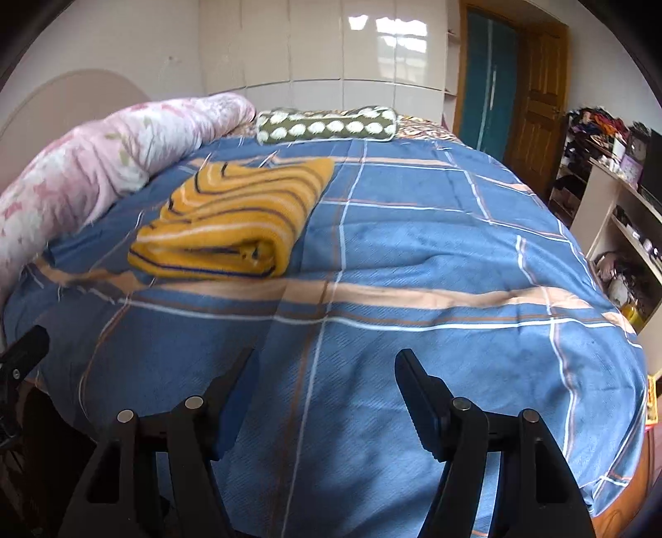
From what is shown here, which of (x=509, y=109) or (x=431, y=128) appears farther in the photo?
(x=509, y=109)

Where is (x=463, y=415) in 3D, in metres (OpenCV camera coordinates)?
(0.043, 0.042, 0.065)

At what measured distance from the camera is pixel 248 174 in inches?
13.52

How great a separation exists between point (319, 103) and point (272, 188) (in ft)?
7.13

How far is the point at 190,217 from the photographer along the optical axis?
0.25 m

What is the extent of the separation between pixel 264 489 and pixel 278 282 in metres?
0.17

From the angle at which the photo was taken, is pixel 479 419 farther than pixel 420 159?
No

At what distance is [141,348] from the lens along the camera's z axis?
182 millimetres

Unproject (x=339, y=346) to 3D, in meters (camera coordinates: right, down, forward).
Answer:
(0.009, 0.048, 0.190)

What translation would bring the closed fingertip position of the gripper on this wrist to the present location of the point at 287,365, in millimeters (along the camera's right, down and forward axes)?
(-30, 23, 49)

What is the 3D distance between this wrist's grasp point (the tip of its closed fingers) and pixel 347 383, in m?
0.06

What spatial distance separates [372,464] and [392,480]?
0.02m

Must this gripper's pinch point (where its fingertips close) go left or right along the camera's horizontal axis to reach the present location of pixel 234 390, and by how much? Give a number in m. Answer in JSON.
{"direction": "left", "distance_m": 0.034}

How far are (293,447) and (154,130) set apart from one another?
0.77 m

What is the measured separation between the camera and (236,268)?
0.801 ft

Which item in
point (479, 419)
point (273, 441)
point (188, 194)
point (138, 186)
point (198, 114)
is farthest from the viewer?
point (198, 114)

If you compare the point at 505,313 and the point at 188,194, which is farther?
the point at 188,194

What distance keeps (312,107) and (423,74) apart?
3.464 ft

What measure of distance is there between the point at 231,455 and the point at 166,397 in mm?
70

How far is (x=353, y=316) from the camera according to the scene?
8.22 inches

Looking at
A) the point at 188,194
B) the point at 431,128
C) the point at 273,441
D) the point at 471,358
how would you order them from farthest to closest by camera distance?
the point at 431,128
the point at 188,194
the point at 471,358
the point at 273,441

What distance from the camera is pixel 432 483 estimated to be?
0.12 m

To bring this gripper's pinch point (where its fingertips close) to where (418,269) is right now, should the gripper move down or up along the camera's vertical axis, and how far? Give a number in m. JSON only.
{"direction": "up", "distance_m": 0.051}

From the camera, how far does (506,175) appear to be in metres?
0.50

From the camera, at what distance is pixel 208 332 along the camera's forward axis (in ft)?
0.65

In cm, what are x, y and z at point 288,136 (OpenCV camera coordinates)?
(-11.3, -42.0, 63.3)

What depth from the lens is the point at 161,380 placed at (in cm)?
16.4
